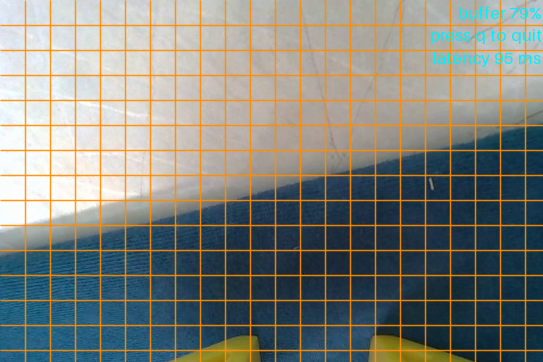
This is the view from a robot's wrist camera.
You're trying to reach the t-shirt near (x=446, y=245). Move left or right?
right
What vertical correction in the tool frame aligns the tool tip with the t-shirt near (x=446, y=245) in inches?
1.3 in up
